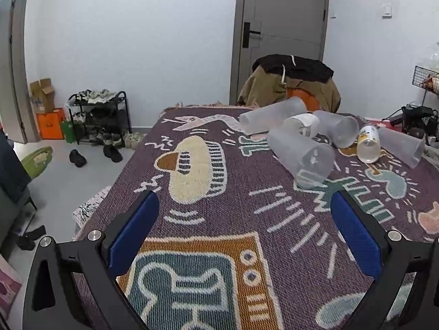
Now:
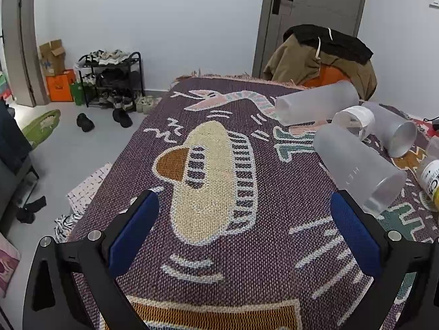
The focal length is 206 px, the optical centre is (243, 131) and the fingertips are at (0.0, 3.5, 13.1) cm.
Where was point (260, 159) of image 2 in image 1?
[228, 155]
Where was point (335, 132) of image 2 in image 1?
[278, 130]
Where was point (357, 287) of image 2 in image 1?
[305, 228]
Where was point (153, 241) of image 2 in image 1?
[158, 204]
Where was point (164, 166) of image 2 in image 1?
[162, 163]
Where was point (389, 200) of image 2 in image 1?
[327, 172]
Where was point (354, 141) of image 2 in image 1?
[293, 134]
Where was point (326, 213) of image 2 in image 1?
[277, 183]
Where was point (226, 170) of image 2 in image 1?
[205, 162]
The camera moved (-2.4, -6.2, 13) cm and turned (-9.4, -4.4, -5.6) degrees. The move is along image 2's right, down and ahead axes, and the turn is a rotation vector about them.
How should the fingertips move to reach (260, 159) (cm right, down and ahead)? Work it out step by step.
In image 1: (228, 155)
Lens distortion: small
Without the rotation = (228, 155) rotated by (9.4, 4.4, 5.6) degrees = (243, 120)
Disparity in y = 120 - 159 = -39 px
Pixels from centre = 120 - 131 = -11 px
Depth = (focal length · move down - pixels from centre · move ahead) / disparity = (206 · (-6.2) - (-11) · 13) / (-39) = (-1277.2 - (-143)) / (-39) = -1134.2 / (-39) = 29.1 cm
Right of the camera = (x - centre x) · depth / focal length = (260 - 243) · 29.1 / 206 = 2.4 cm
Down from the camera = (y - centre y) · depth / focal length = (159 - 131) · 29.1 / 206 = 4.0 cm
From the fingertips = (right, down, depth) - fingertips = (2.4, 4.0, 29.1) - (0.0, 3.5, 13.1) = (2.4, 0.5, 16.0) cm
Between the fingers? no
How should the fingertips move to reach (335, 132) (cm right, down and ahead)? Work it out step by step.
In image 1: (278, 130)
Lens distortion: too large to triangulate
Estimated depth ≈ 28.8 cm
Right of the camera ≈ 13.9 cm
Down from the camera ≈ 0.1 cm
From the fingertips = (right, down, depth) - fingertips = (13.9, 0.1, 28.8) - (0.0, 3.5, 13.1) = (13.9, -3.4, 15.7) cm
Between the fingers? no
